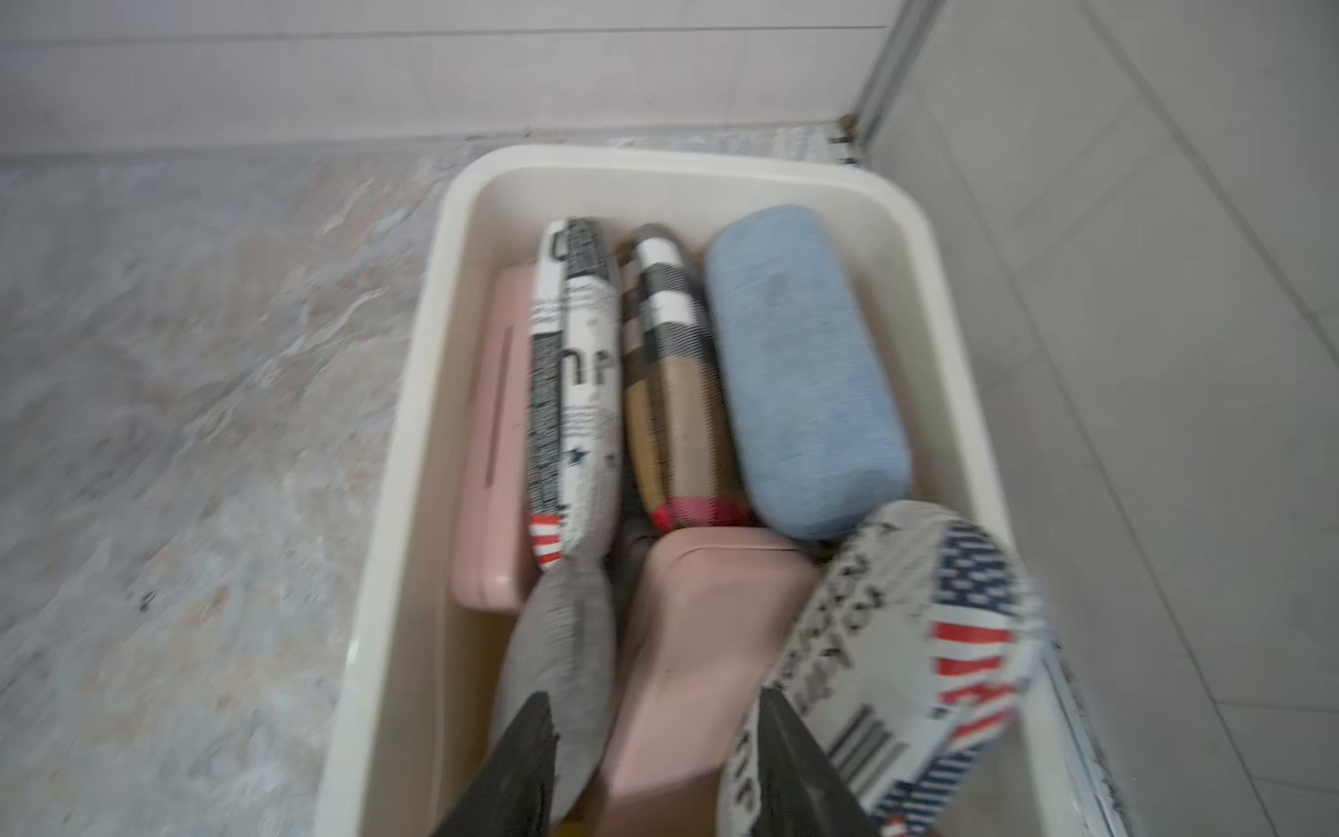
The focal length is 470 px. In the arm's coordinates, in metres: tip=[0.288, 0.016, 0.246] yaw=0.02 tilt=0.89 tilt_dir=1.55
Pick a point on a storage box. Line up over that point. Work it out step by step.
Storage box: pixel (425, 649)
Going straight down, the gripper lands at: (639, 694)
Offset right in the image ≈ -0.085 m
Offset up in the image ≈ 0.015 m
Image right, in the arm's axes = (cos(yaw), sin(yaw)) = (cos(0.02), sin(0.02)) = (1.000, 0.020)
Image up, in the arm's axes = (-sin(yaw), cos(yaw)) = (-0.020, 1.000)
Move = offset right × image right + offset up × image up = -0.085 × (1.000, 0.020) + 0.015 × (-0.020, 1.000) = (-0.085, 0.013) m
Target = tip + move = (0.288, 0.016) + (-0.085, 0.013) = (0.203, 0.029) m
Length of the move = √((-0.085)² + 0.013²) = 0.086 m
Lined up before the move (within 0.02 m)? 0.086 ≥ 0.02, so no
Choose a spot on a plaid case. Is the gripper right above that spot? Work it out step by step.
Plaid case: pixel (681, 443)
Going straight down, the gripper lands at: (639, 694)
Offset right in the image ≈ 0.016 m
Offset up in the image ≈ 0.089 m
Image right, in the arm's axes = (cos(yaw), sin(yaw)) = (cos(0.02), sin(0.02)) = (1.000, 0.020)
Image up, in the arm's axes = (-sin(yaw), cos(yaw)) = (-0.020, 1.000)
Move = offset right × image right + offset up × image up = 0.016 × (1.000, 0.020) + 0.089 × (-0.020, 1.000) = (0.014, 0.089) m
Target = tip + move = (0.288, 0.016) + (0.014, 0.089) = (0.302, 0.105) m
Length of the move = √(0.014² + 0.089²) = 0.090 m
Lined up (within 0.02 m)? 0.090 ≥ 0.02, so no
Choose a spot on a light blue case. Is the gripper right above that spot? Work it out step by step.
Light blue case: pixel (820, 440)
Going straight down, the gripper lands at: (639, 694)
Offset right in the image ≈ 0.067 m
Offset up in the image ≈ 0.083 m
Image right, in the arm's axes = (cos(yaw), sin(yaw)) = (cos(0.02), sin(0.02)) = (1.000, 0.020)
Image up, in the arm's axes = (-sin(yaw), cos(yaw)) = (-0.020, 1.000)
Move = offset right × image right + offset up × image up = 0.067 × (1.000, 0.020) + 0.083 × (-0.020, 1.000) = (0.065, 0.084) m
Target = tip + move = (0.288, 0.016) + (0.065, 0.084) = (0.353, 0.100) m
Length of the move = √(0.065² + 0.084²) = 0.106 m
Lined up (within 0.02 m)? 0.106 ≥ 0.02, so no
